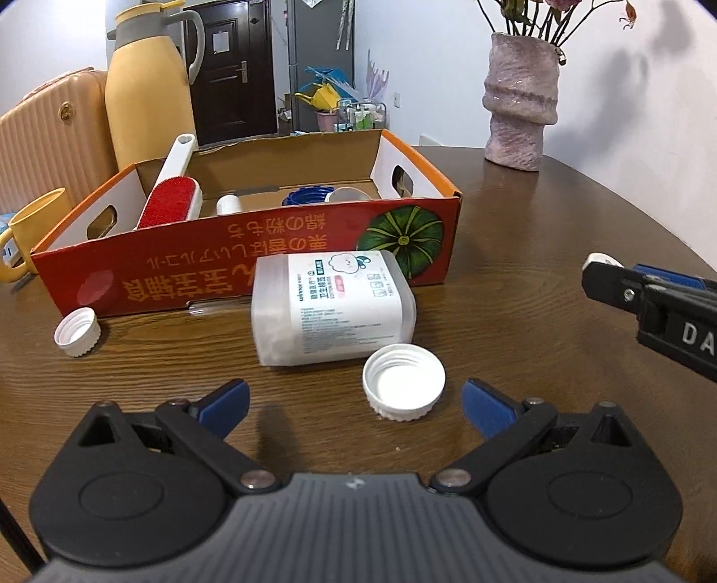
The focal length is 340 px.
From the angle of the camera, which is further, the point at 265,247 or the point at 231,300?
the point at 231,300

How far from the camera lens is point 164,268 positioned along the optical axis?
0.196 meters

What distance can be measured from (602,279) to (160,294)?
10.65 inches

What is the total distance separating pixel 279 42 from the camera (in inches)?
130.06

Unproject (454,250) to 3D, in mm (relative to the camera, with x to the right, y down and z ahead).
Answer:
(85, -43, 285)

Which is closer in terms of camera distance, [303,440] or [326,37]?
[303,440]

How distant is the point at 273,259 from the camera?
0.191 m

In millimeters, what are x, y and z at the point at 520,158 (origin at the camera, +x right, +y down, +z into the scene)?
(279, -242, 490)

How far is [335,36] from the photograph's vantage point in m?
2.221

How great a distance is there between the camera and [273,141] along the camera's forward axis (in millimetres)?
361

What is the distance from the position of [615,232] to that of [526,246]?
0.602 feet

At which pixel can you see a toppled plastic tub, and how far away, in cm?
(333, 308), 16.3 cm

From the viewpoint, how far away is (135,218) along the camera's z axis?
0.340 metres

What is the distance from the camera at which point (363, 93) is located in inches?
87.04

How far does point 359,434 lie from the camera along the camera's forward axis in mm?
154

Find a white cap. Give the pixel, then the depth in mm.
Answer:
(403, 388), 159 mm

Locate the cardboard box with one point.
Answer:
(250, 264)

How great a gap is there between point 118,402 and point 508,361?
0.790 ft

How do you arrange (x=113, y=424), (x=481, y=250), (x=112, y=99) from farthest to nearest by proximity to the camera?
(x=112, y=99) → (x=481, y=250) → (x=113, y=424)

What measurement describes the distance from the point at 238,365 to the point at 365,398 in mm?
77
